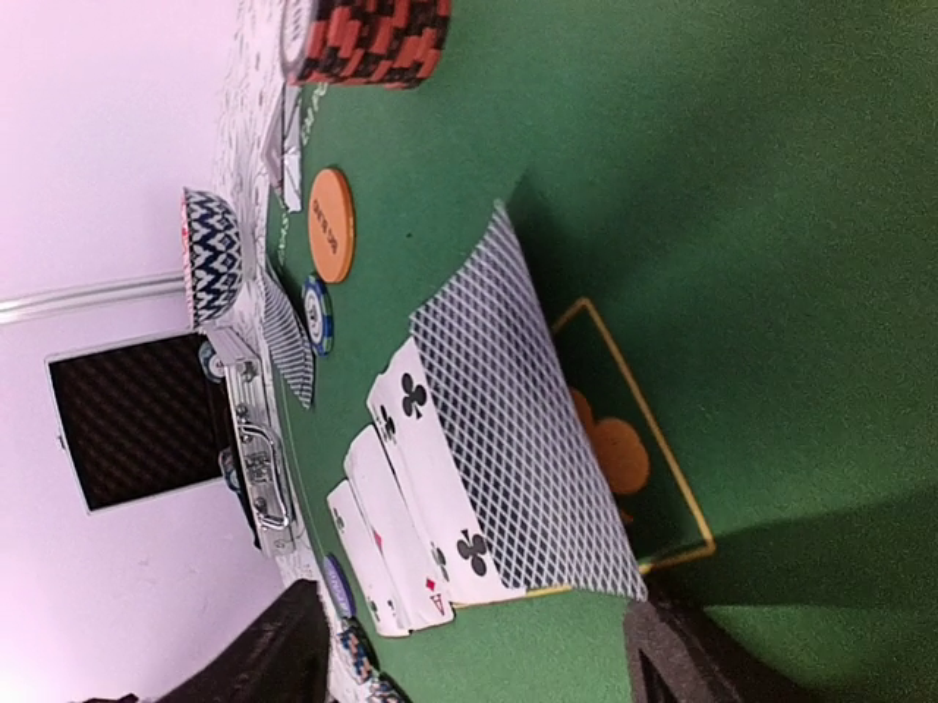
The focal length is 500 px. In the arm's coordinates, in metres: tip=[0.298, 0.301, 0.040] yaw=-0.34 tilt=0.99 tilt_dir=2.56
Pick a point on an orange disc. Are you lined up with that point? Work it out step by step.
Orange disc: at (330, 196)
Going straight down, the gripper lands at: (567, 560)
Error right in the image ≈ -0.134 m
Error up in the image ≈ 0.089 m
Image right, in the arm's axes = (cos(yaw), sin(yaw)) = (cos(-0.34), sin(-0.34)) = (0.943, -0.333)
Image up, in the arm's axes = (-sin(yaw), cos(yaw)) = (0.333, 0.943)
Move = error right × image right + error up × image up = -0.134 × (0.943, -0.333) + 0.089 × (0.333, 0.943) = (-0.097, 0.129) m
Goal = tip + move = (0.298, 0.301) + (-0.097, 0.129) = (0.201, 0.430) m
Length of the move = √((-0.097)² + 0.129²) = 0.161 m
Lined up (within 0.02 m)? 0.161 ≥ 0.02, so no
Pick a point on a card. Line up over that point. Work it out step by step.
Card: at (383, 599)
Going straight down, the gripper lands at: (567, 560)
Error right in the image ≈ -0.121 m
Error up in the image ≈ -0.103 m
Image right, in the arm's axes = (cos(yaw), sin(yaw)) = (cos(-0.34), sin(-0.34)) = (0.943, -0.333)
Image up, in the arm's axes = (-sin(yaw), cos(yaw)) = (0.333, 0.943)
Move = error right × image right + error up × image up = -0.121 × (0.943, -0.333) + (-0.103) × (0.333, 0.943) = (-0.148, -0.057) m
Goal = tip + move = (0.298, 0.301) + (-0.148, -0.057) = (0.150, 0.244) m
Length of the move = √((-0.148)² + (-0.057)²) = 0.159 m
Lined up to begin with (within 0.02 m)? 0.159 ≥ 0.02, so no
